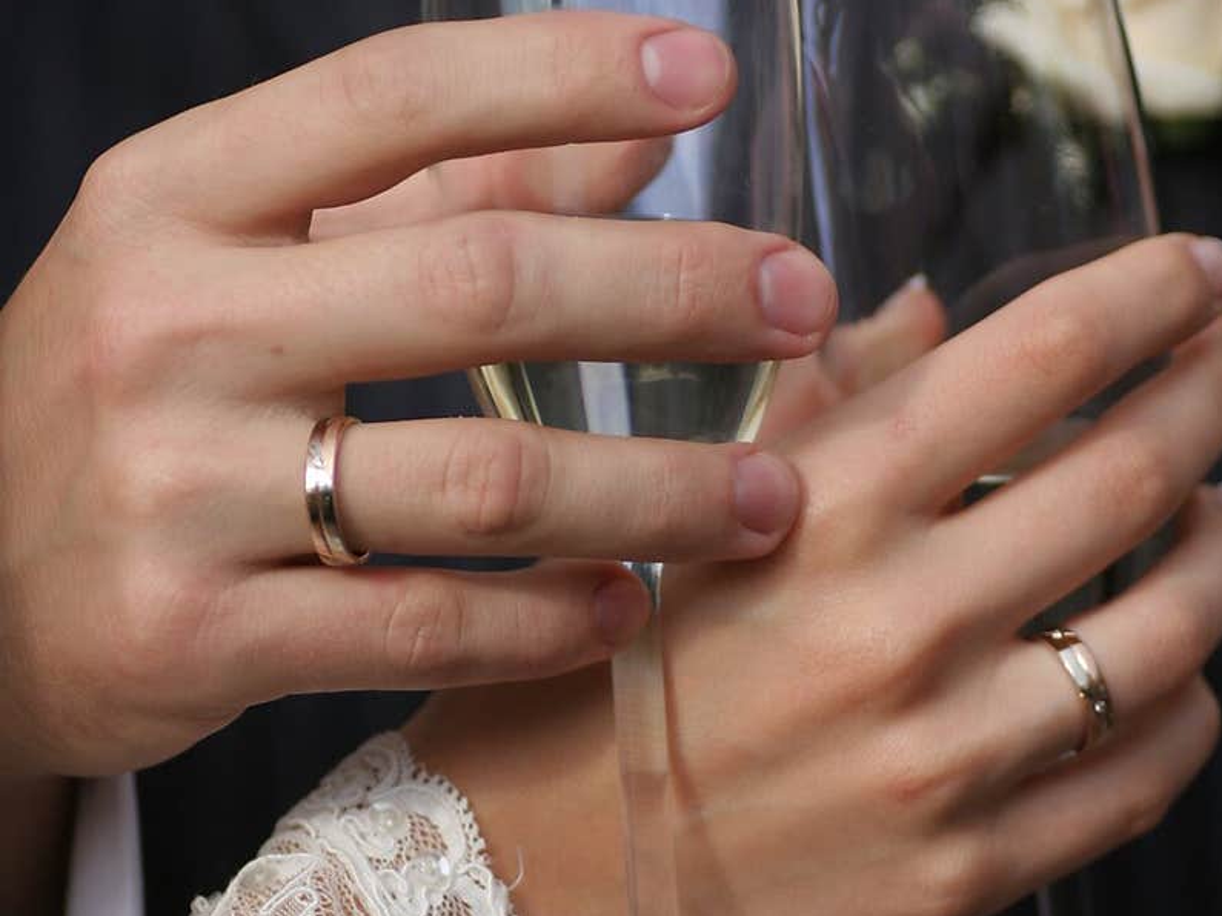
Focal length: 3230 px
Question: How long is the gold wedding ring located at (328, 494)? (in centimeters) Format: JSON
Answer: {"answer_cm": 2.1}

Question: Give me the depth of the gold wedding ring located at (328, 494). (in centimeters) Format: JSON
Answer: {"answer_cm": 46.4}

